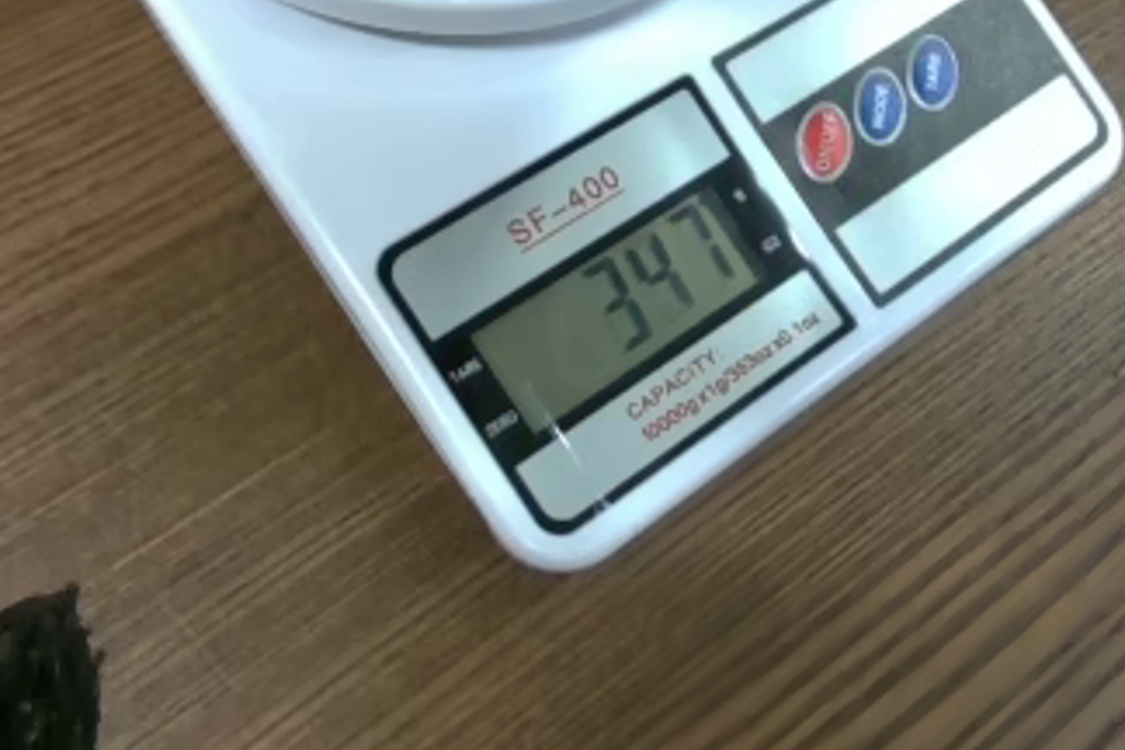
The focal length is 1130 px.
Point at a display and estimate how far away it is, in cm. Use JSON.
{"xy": [637, 289], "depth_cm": 19.8}
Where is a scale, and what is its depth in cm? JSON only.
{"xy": [661, 126], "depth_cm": 20.5}
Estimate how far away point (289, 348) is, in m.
0.20
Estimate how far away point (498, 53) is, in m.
0.20
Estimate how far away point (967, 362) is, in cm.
22.8
